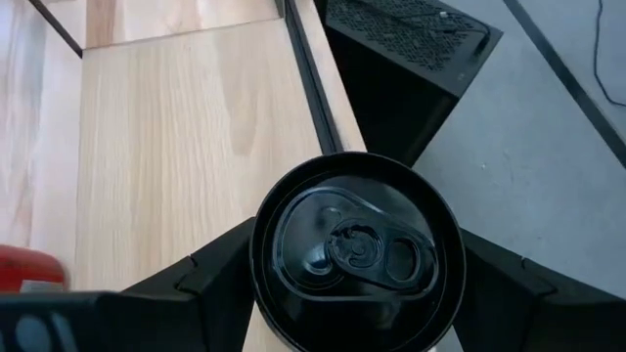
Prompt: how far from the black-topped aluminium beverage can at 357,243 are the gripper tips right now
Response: Looks like 37 millimetres.

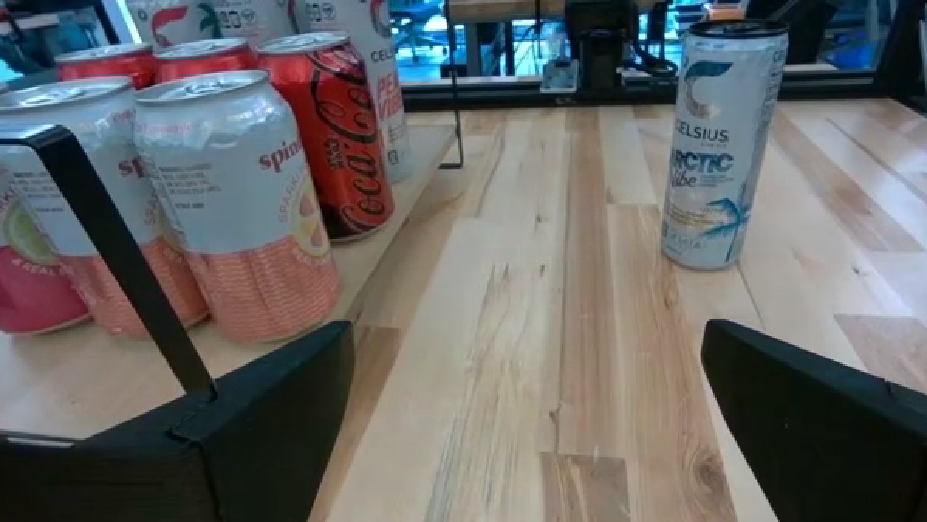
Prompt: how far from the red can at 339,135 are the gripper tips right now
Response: Looks like 238 millimetres.

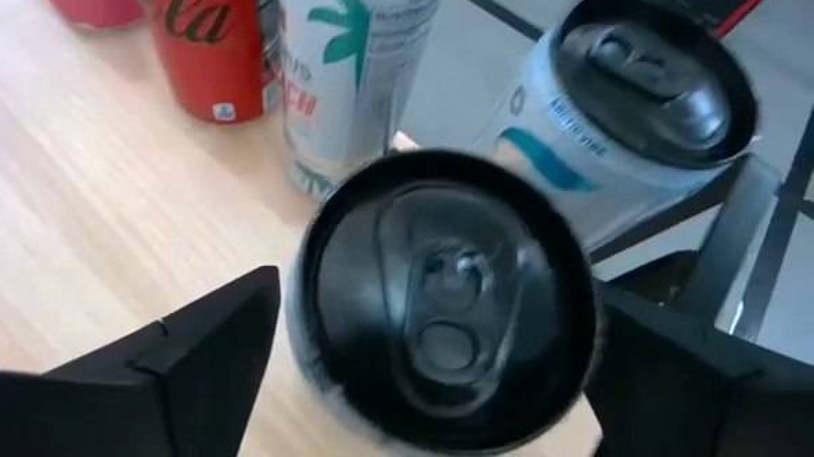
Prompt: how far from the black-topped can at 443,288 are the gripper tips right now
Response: Looks like 30 millimetres.

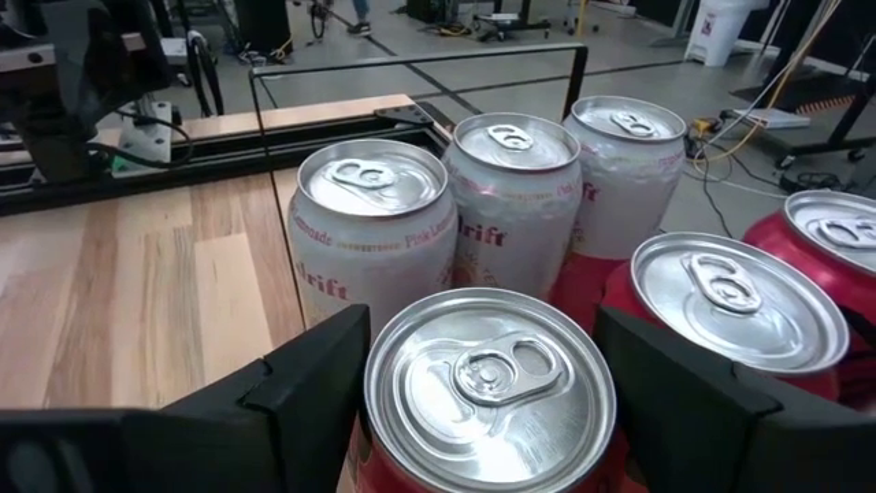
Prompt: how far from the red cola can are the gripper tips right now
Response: Looks like 26 millimetres.

